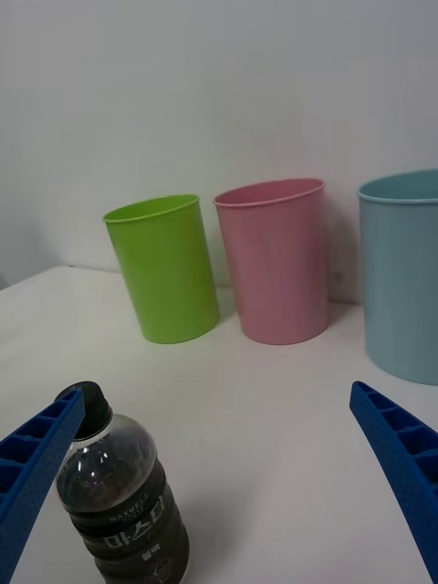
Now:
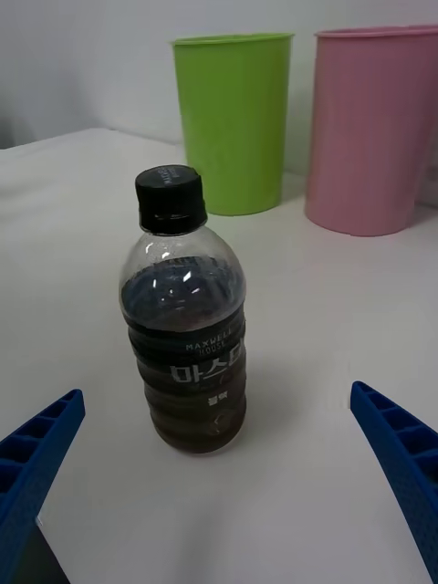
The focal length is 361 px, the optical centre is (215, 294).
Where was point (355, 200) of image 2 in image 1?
[274, 317]
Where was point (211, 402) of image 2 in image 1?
[145, 558]
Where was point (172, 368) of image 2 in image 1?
[104, 538]
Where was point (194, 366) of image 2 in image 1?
[121, 533]
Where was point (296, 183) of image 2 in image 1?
[232, 298]
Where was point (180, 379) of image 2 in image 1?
[112, 545]
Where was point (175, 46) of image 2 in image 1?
[107, 223]
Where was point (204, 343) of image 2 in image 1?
[125, 513]
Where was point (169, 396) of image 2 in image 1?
[108, 560]
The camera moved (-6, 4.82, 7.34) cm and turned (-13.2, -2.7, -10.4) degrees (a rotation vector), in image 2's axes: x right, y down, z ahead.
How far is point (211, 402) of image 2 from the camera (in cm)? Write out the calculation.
In image 1: (145, 558)
Lens distortion: too large to triangulate
Estimated depth ≈ 21.1 cm
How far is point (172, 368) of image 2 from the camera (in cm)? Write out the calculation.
In image 1: (104, 538)
Lens distortion: too large to triangulate
Estimated depth ≈ 18.8 cm
